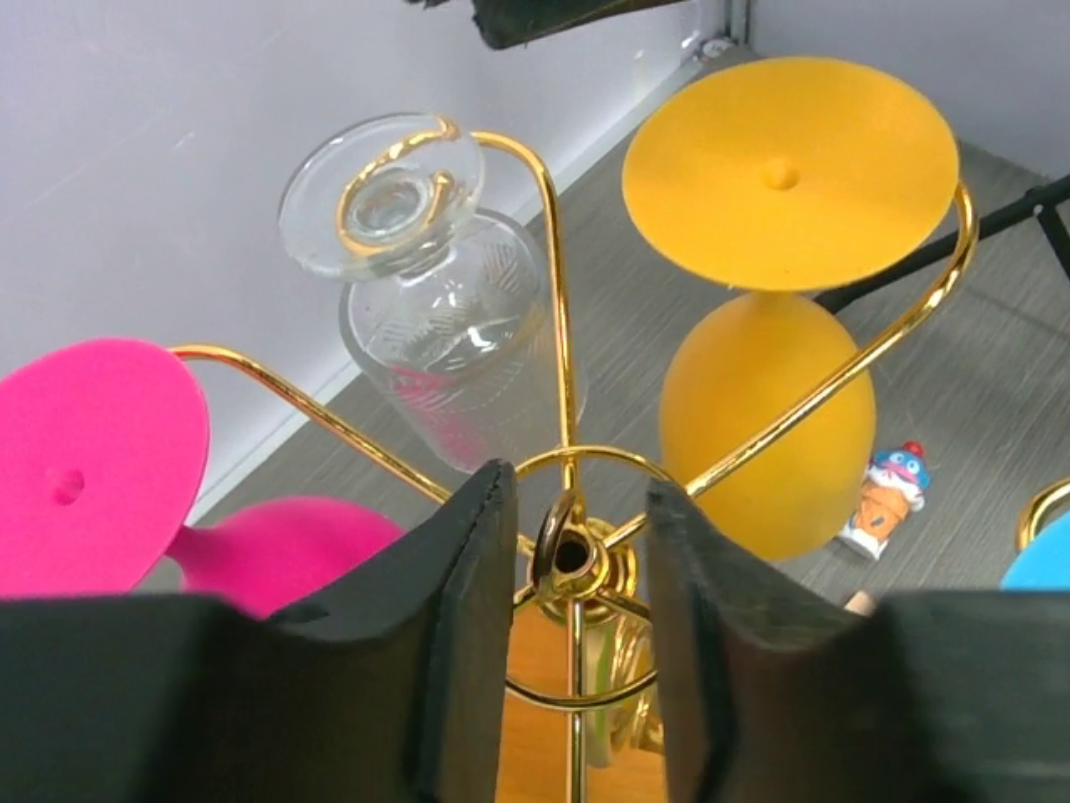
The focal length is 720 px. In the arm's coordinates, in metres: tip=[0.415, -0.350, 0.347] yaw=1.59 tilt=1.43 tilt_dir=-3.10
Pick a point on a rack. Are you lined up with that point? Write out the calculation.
Rack: at (569, 554)
Where the gripper would land if lowered straight down: (583, 497)
Offset right in the picture: about -0.004 m
Offset up in the picture: about -0.010 m
Picture right, in the arm's axes = (cos(yaw), sin(yaw)) = (cos(1.59), sin(1.59)) = (-0.019, 1.000)
Picture up, in the arm's axes = (-sin(yaw), cos(yaw)) = (-1.000, -0.019)
Move = offset right * picture right + offset up * picture up = -0.004 * (-0.019, 1.000) + (-0.010) * (-1.000, -0.019) = (0.010, -0.004) m
Goal = tip + move = (0.415, -0.350) + (0.010, -0.004) = (0.425, -0.354) m
Length of the move = sqrt(0.010^2 + (-0.004)^2) = 0.011 m
Lined up (within 0.02 m)? 0.011 < 0.02, so yes
